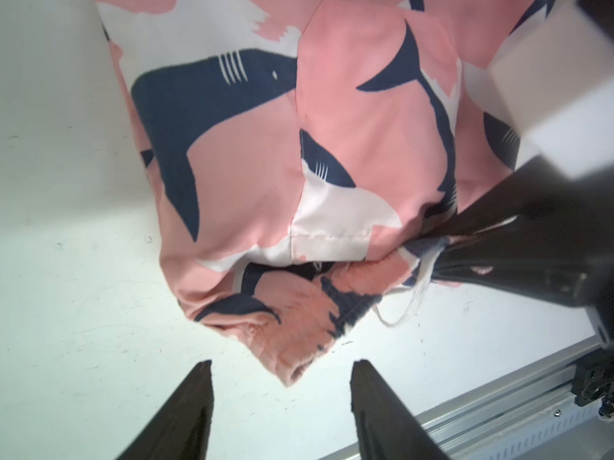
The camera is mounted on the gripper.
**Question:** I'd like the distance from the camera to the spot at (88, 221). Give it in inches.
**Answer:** 5.4

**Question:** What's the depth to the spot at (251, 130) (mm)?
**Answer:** 115

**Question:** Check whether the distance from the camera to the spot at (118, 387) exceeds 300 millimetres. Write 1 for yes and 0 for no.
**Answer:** 0

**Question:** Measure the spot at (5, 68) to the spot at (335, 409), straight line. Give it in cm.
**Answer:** 31.2

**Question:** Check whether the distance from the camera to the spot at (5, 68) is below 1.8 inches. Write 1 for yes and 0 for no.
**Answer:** 0

